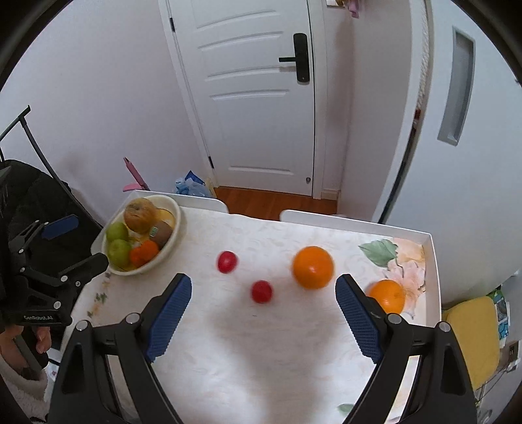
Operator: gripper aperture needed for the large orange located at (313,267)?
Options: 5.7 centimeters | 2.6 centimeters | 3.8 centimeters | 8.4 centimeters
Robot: 5.7 centimeters
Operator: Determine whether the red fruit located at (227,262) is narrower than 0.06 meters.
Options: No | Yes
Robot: Yes
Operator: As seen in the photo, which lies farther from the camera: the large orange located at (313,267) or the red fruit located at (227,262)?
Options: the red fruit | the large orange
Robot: the red fruit
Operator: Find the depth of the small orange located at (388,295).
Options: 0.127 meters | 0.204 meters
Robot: 0.204 meters
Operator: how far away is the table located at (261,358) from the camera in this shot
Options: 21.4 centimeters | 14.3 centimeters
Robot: 21.4 centimeters
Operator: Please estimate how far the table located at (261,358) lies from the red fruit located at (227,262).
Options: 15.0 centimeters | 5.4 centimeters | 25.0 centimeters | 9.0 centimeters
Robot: 15.0 centimeters
